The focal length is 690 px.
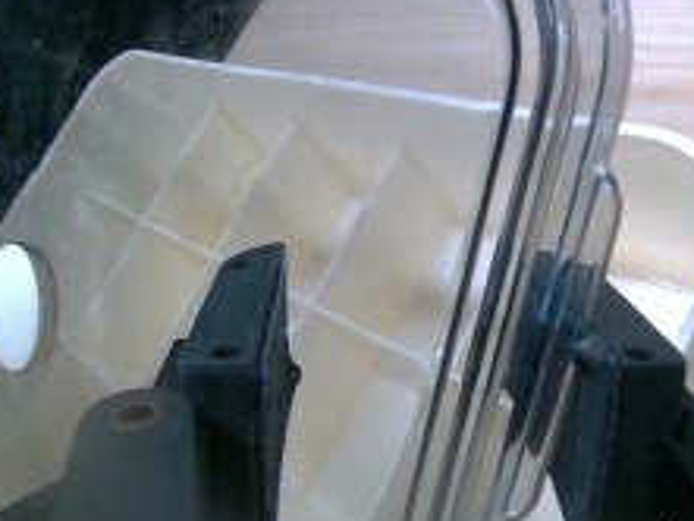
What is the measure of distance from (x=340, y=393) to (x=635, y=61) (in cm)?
16.4

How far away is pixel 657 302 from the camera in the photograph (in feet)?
0.676

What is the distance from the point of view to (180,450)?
6.4 centimetres

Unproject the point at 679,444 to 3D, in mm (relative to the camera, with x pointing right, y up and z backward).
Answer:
(34, -19, -70)

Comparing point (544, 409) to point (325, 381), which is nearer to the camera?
point (544, 409)

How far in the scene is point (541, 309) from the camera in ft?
0.262

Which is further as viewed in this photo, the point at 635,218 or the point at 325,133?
the point at 325,133

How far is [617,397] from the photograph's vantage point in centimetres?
7.0

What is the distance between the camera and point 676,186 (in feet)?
0.515

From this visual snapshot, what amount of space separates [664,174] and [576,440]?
10.0cm

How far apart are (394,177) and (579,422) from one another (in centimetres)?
16.5

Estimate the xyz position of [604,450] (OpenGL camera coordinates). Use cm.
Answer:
(2.7, -2.0, -7.2)

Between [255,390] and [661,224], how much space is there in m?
0.141

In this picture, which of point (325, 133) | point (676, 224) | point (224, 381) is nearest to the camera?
point (224, 381)

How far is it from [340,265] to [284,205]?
5.5cm

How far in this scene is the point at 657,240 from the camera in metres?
0.189

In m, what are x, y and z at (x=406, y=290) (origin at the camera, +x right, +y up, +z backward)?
(0.022, -0.011, -0.252)

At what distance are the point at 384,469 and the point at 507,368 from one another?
16.5cm

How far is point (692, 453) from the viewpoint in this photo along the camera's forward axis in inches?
2.63

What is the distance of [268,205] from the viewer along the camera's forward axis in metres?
0.269

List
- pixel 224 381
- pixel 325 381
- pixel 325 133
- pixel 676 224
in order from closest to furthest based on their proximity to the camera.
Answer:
pixel 224 381, pixel 676 224, pixel 325 381, pixel 325 133

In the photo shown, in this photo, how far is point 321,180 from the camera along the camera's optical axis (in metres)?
0.278

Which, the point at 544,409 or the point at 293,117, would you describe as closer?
the point at 544,409
